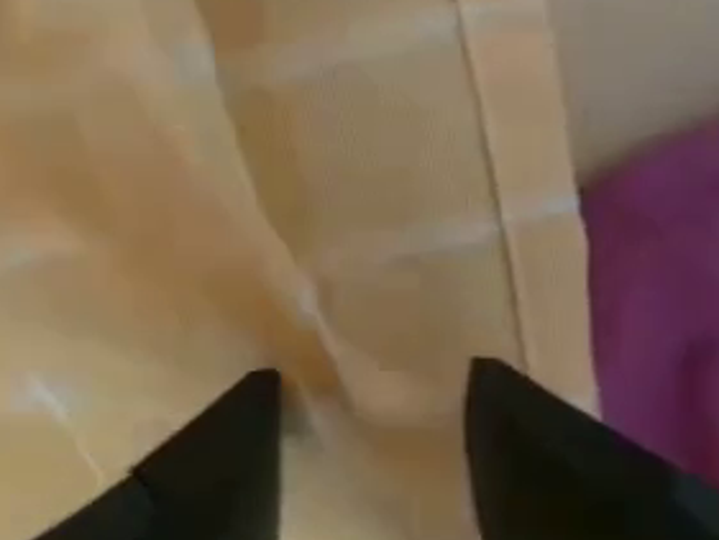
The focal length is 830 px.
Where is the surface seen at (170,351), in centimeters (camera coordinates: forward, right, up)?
(12.9, -3.0, -1.3)

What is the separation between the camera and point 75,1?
0.116 metres

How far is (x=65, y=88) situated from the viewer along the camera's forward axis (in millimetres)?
119

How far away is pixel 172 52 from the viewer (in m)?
0.119

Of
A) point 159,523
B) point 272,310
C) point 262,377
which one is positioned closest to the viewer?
point 159,523

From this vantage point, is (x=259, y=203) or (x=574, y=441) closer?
(x=574, y=441)

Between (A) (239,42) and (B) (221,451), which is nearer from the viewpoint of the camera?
(B) (221,451)

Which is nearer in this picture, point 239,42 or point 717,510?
point 717,510

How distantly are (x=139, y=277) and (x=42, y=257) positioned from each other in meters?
0.015

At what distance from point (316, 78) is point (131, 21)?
0.028 meters

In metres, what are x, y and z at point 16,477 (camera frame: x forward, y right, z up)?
(0.131, -0.056, -0.034)

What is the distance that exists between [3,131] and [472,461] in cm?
8.3

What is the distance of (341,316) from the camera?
0.424ft

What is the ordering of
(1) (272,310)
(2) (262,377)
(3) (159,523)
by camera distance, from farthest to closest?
(1) (272,310) > (2) (262,377) > (3) (159,523)

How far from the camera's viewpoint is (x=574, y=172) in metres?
0.129

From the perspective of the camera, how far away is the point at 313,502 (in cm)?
13.2

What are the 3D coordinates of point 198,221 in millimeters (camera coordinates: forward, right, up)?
(124, -25, 7)

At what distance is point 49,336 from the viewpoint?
127 mm

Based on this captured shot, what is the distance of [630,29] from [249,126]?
0.058m

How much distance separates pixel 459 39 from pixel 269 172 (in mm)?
34

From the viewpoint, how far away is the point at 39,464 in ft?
0.431

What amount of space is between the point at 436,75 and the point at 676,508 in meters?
0.073

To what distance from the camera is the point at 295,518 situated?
0.132 meters
